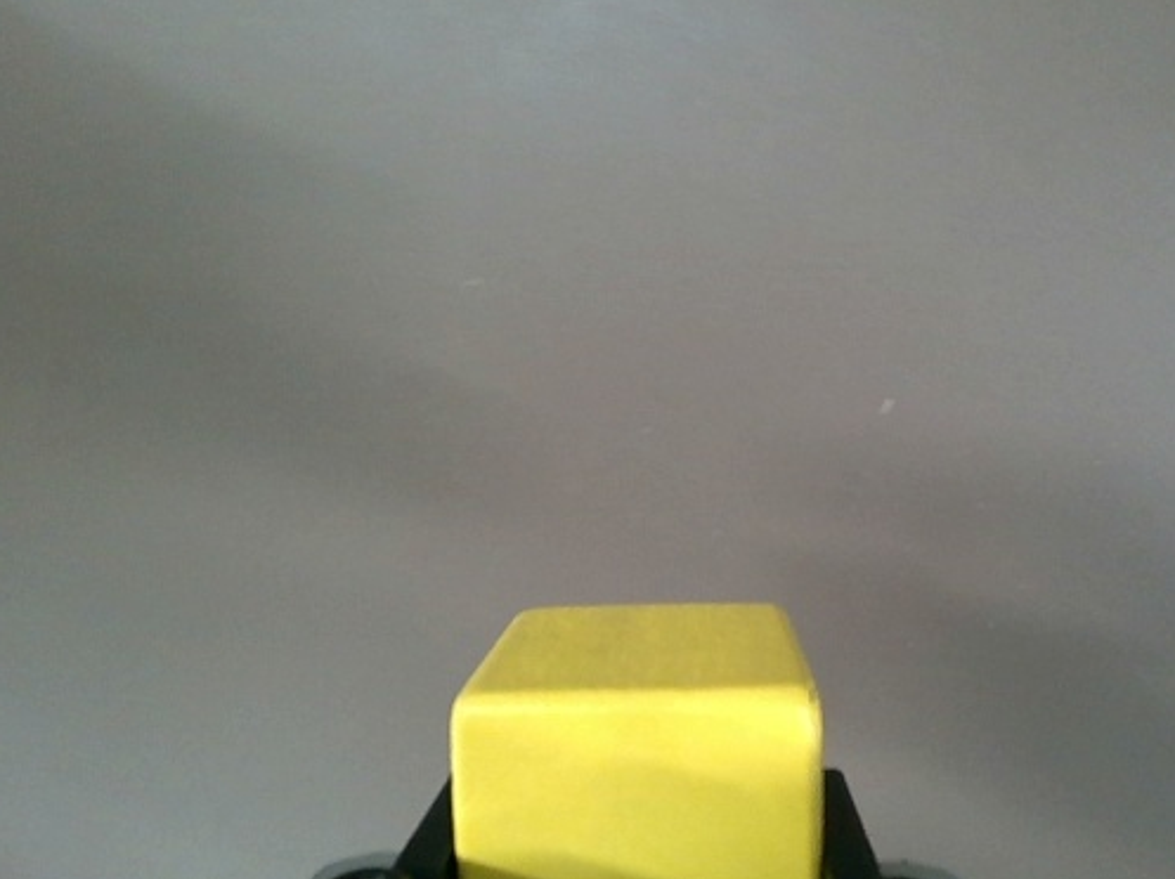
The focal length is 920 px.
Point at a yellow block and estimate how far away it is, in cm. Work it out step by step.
Location: (641, 740)
Opposite edges: (454, 824), (818, 813)
Apparent span = √((818 - 454)² + (824 - 813)²) = 364 px
True span ≈ 4.9 cm
Distance from the camera = focal length × true span / apparent span = 920 × 4.9 / 364 = 12.4 cm
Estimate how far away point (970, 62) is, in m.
0.324
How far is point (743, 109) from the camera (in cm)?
33.8
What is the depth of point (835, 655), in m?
0.394
